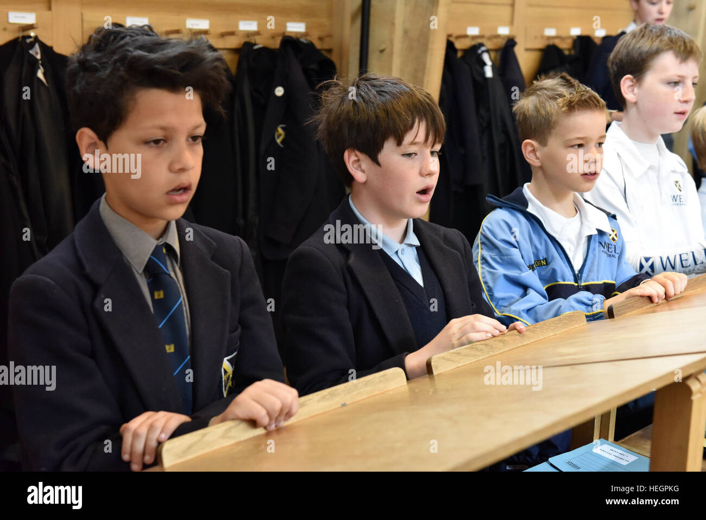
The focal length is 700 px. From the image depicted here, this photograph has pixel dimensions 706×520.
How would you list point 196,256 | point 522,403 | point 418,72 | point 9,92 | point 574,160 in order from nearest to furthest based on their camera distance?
point 522,403, point 196,256, point 574,160, point 9,92, point 418,72

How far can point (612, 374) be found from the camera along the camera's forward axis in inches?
49.8

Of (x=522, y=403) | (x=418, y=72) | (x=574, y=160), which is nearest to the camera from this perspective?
(x=522, y=403)

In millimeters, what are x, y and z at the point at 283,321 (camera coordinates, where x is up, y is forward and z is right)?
(-149, 1690, -168)

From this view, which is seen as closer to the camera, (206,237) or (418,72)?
(206,237)

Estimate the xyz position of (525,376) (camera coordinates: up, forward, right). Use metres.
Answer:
(-0.21, 1.28, 0.31)

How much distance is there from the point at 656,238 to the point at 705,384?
1377 millimetres

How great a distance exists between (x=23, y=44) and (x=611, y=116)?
250 centimetres

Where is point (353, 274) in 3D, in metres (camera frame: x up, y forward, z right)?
(-0.03, 1.66, 0.00)

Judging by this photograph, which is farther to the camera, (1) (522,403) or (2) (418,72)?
(2) (418,72)

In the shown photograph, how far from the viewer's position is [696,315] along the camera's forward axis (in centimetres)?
168

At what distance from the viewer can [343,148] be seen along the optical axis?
1.82 meters

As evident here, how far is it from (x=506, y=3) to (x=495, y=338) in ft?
10.9

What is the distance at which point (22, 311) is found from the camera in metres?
1.19

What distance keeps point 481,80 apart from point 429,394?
3.01m

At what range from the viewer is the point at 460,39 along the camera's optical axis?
159 inches

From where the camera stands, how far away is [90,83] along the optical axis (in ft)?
4.27

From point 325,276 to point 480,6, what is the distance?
3069 millimetres

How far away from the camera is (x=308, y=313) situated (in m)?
1.63

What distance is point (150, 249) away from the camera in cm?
132

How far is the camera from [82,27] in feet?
9.68

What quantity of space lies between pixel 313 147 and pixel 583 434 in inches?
73.4

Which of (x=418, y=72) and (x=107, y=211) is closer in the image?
(x=107, y=211)
